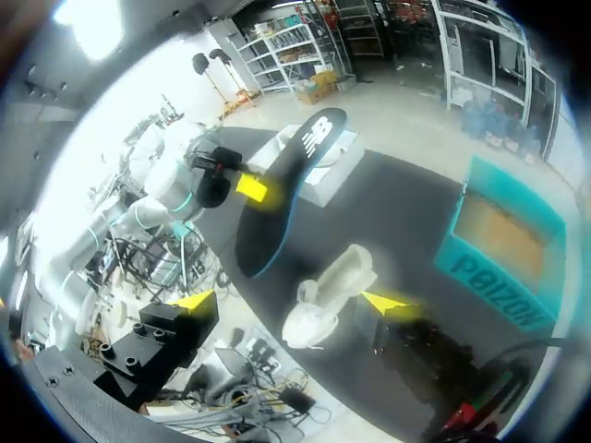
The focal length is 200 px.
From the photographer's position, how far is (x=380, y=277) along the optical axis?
17.10 inches

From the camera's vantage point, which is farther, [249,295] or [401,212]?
[249,295]

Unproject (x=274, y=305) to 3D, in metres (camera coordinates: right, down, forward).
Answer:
(-0.042, 0.230, 0.512)

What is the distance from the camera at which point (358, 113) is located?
7.277 ft

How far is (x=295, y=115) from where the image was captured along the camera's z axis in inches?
111.12

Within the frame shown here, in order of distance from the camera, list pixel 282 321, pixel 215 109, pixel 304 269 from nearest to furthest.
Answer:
pixel 282 321 → pixel 304 269 → pixel 215 109

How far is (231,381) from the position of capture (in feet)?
2.677

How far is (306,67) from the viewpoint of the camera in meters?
2.950

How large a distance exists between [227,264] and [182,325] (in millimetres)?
634

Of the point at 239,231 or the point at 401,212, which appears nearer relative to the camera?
the point at 239,231

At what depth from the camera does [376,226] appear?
1.677 ft

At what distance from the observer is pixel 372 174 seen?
609mm

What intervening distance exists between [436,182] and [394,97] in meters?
2.666

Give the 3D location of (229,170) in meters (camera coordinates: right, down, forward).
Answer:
(-0.089, -0.079, 0.273)

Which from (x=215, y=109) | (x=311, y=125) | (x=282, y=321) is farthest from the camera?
(x=215, y=109)

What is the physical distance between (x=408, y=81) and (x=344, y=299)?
3.865 meters

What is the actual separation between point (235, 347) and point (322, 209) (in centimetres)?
116.8

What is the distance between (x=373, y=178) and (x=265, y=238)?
0.500m

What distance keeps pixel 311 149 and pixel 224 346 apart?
61.77 inches

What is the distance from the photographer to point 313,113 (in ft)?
8.749

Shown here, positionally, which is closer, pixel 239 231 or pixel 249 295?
pixel 239 231

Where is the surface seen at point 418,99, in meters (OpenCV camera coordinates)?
(1.882, -1.816, 1.932)

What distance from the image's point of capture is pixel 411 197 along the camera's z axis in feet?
1.652
